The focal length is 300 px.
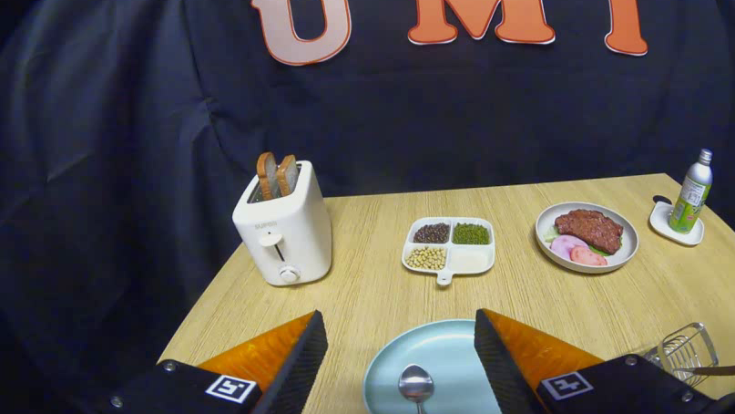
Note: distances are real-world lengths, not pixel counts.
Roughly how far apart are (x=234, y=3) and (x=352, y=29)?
390 millimetres

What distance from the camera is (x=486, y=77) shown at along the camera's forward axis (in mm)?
593

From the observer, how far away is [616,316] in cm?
28.9

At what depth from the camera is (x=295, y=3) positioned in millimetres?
558

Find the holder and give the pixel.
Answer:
[688, 353]

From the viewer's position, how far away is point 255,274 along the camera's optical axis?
1.757ft

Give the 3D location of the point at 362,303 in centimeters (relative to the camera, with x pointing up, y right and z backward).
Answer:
(-17.2, -1.1, -44.5)

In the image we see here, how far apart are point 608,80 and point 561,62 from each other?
158mm

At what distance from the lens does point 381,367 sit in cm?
30.9

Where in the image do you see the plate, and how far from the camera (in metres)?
[466, 402], 0.254 metres

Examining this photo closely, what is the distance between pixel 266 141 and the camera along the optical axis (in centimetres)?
82.5

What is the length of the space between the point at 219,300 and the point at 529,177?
80.8 centimetres

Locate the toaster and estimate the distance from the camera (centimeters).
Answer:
(284, 233), 43.2 centimeters

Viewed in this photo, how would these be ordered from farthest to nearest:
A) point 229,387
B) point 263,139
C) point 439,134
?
point 263,139
point 439,134
point 229,387

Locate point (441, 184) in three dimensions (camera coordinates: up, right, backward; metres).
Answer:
(0.069, 0.200, -0.791)

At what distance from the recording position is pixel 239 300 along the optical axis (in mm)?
470

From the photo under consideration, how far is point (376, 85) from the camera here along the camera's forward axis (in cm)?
66.2

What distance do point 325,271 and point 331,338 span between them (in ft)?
0.477

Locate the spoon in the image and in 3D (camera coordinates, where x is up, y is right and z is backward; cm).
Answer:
(419, 411), at (-26.0, 4.8, -25.1)

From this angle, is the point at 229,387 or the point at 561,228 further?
the point at 561,228

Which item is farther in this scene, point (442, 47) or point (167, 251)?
point (167, 251)
